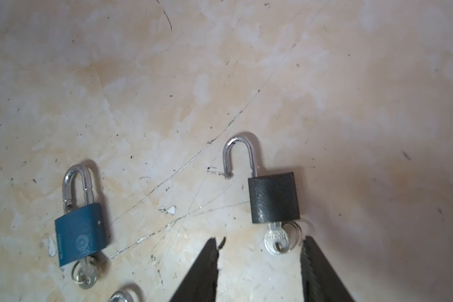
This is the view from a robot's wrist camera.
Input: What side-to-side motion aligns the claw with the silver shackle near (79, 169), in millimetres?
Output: left: 148 mm
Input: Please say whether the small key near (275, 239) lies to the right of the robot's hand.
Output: yes
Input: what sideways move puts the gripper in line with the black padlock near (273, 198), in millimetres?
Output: right: 12 mm
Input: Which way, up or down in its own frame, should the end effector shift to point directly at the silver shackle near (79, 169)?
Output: down
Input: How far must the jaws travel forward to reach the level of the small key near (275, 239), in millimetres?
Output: roughly 38 mm
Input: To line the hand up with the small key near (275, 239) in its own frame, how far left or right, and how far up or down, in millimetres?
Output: right: 14 mm, down: 41 mm
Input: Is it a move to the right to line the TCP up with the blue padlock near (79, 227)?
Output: no
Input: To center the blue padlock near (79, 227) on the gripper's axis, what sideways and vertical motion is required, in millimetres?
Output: left: 136 mm, down: 52 mm
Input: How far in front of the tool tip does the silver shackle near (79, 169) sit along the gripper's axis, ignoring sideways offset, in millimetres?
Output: roughly 90 mm
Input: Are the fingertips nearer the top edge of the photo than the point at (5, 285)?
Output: yes
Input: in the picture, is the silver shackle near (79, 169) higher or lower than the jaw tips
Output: higher
